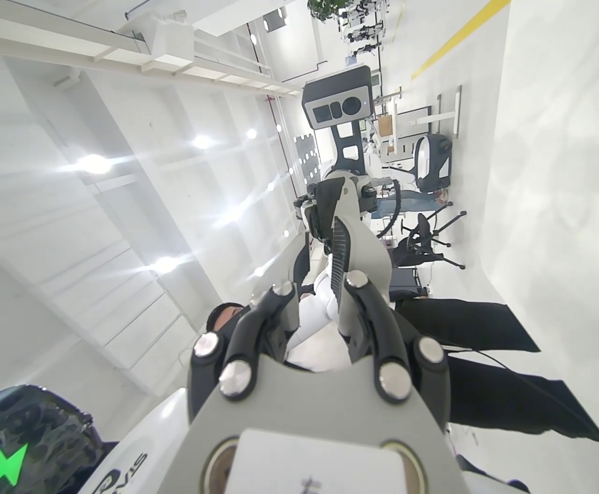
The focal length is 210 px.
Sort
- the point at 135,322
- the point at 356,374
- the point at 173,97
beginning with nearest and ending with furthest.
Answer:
1. the point at 356,374
2. the point at 135,322
3. the point at 173,97

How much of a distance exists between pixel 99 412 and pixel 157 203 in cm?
358.3

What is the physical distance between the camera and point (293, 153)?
703.3 centimetres

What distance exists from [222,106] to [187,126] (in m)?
1.185

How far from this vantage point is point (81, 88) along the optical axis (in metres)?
3.448

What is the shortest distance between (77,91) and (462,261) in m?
6.331

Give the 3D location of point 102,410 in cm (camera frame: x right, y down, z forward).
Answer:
(-352.4, 294.2, 340.1)

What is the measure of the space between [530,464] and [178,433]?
99.17 inches

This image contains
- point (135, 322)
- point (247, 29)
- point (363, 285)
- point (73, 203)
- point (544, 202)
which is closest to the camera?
point (363, 285)

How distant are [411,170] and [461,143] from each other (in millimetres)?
805

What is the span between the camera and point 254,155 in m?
6.063

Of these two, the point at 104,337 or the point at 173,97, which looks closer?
the point at 104,337

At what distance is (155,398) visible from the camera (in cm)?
399.6

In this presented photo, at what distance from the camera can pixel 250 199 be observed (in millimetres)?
5805

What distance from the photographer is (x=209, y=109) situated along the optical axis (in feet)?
16.629

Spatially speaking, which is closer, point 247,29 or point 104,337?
point 104,337

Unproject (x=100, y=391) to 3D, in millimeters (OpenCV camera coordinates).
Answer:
(-3577, 2651, 3431)

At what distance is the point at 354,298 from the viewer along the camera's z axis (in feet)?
0.269

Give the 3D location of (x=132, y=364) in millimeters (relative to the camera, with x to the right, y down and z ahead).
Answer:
(-3322, 2392, 3746)

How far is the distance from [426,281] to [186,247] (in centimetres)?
506.1

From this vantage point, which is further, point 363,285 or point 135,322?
point 135,322

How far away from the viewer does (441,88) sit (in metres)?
2.583

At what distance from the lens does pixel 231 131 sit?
5.510m
